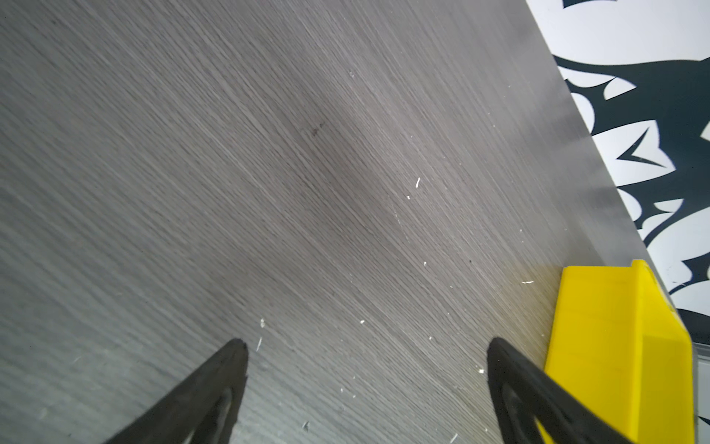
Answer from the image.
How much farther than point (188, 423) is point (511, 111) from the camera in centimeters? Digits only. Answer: 25.7
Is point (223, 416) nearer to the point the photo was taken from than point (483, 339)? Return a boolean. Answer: true
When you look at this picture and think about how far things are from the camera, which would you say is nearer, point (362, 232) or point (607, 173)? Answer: point (362, 232)
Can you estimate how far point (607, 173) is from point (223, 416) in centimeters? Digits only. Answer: 67.6
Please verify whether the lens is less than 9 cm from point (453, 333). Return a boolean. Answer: false
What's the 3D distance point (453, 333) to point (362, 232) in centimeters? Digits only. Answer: 12.3
